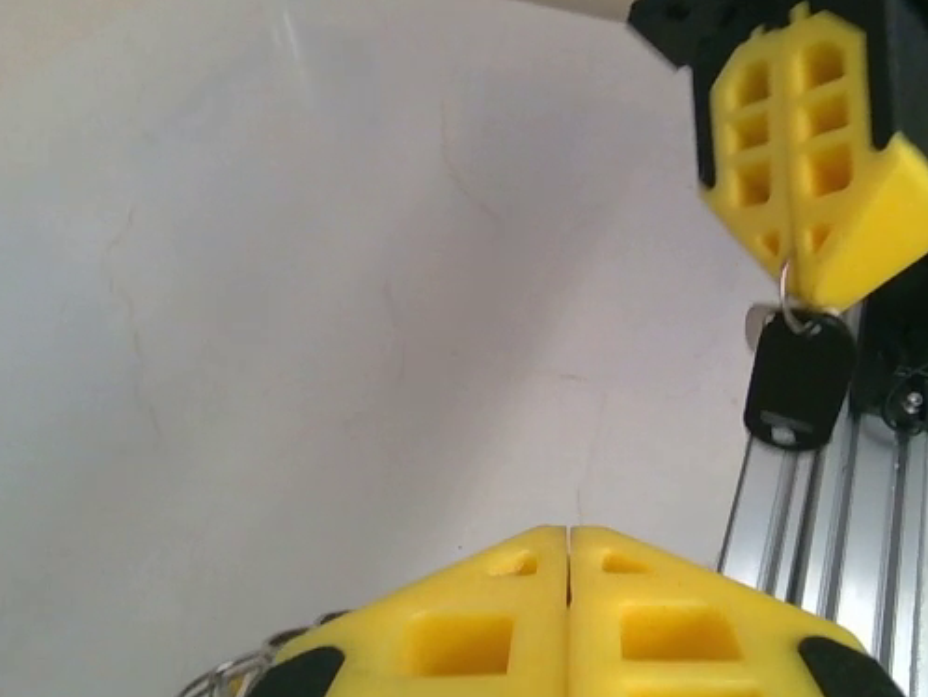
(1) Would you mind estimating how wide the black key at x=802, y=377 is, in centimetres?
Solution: 2.0
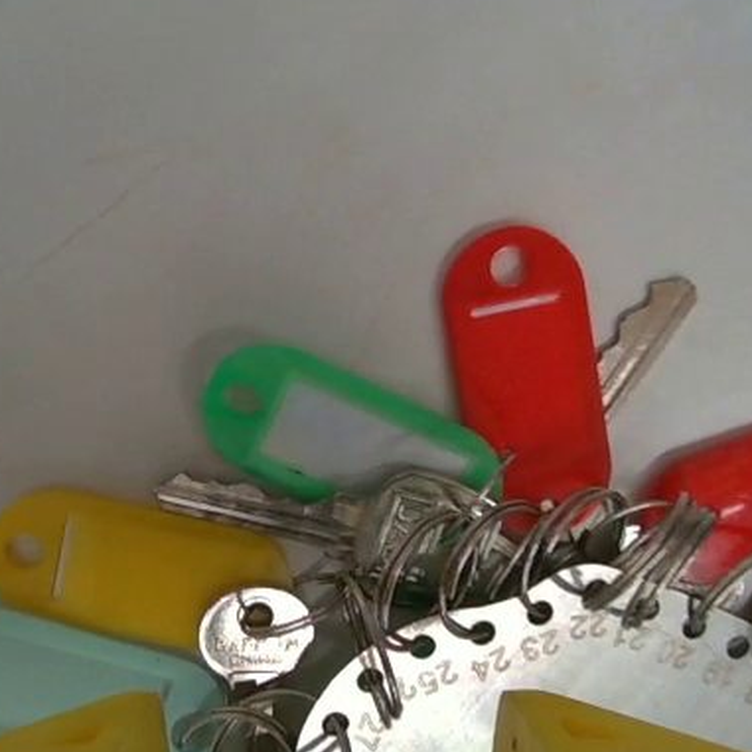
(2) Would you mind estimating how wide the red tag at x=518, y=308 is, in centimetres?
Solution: 2.2
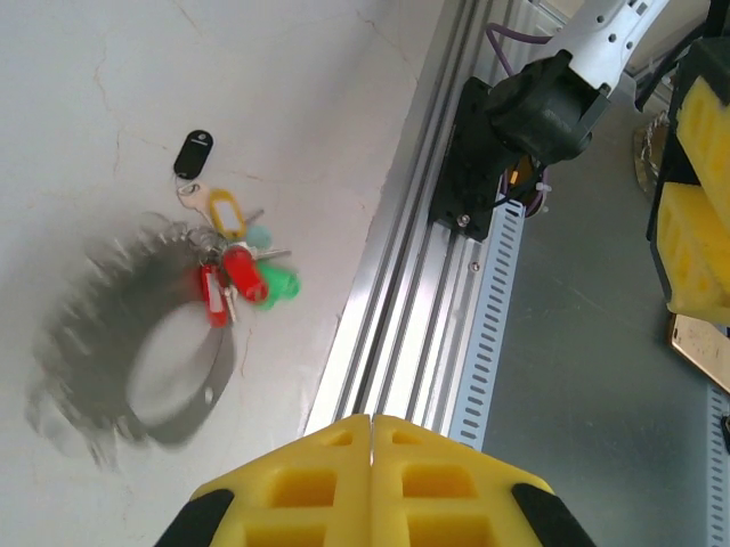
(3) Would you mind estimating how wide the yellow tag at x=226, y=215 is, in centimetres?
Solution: 2.4
